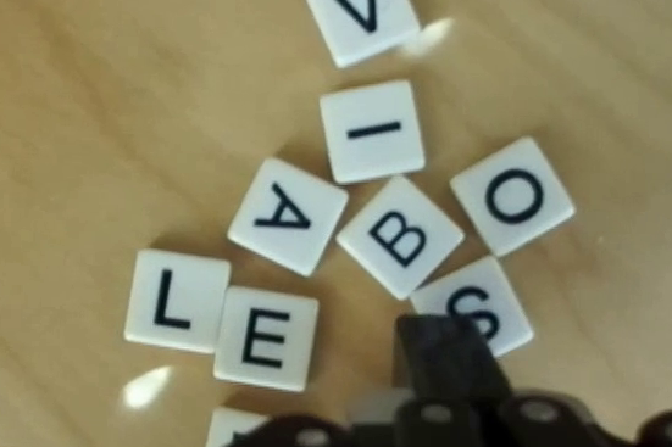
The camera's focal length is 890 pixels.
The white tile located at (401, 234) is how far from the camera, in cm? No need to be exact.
18
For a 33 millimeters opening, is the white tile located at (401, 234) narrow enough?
yep
